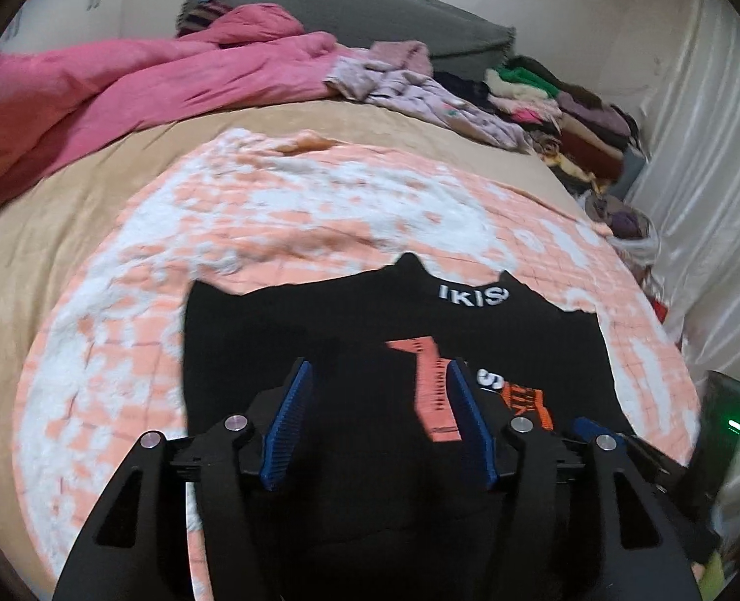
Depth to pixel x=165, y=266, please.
22.2 centimetres
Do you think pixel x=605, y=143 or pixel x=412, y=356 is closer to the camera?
pixel x=412, y=356
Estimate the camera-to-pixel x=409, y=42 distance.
119.8 centimetres
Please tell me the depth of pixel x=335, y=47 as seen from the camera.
112.7 centimetres
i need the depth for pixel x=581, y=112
116.9 centimetres
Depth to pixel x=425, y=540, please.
13.5 centimetres
